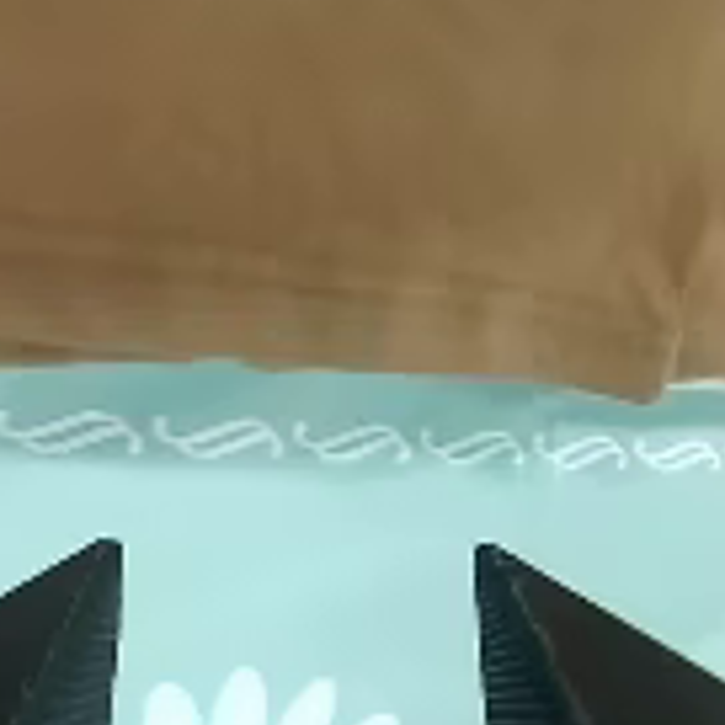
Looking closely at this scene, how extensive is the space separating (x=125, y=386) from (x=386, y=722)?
10.8 centimetres

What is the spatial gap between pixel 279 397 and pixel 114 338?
42 mm

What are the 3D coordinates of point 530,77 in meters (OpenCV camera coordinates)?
(0.041, -0.070, 0.319)

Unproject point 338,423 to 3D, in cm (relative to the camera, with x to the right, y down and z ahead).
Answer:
(-0.6, 1.4, 29.9)

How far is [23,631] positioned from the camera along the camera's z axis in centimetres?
9.2

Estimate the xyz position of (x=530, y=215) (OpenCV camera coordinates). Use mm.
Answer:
(42, -37, 322)

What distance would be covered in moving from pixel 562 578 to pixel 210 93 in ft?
0.51

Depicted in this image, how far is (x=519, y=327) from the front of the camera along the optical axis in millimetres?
323

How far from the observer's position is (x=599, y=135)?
1.088ft

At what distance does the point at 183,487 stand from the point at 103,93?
86mm

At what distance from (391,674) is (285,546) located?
0.149 feet

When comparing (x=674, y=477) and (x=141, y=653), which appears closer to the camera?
(x=141, y=653)

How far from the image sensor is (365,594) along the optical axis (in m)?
0.31

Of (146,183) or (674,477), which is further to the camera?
(674,477)

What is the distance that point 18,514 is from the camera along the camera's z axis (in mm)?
262

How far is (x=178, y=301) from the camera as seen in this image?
0.28m

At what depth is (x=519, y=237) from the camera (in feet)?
1.05

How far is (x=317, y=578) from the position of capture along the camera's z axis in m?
0.30

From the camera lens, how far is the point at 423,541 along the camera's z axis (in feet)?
1.03

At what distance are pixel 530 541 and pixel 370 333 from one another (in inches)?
2.87
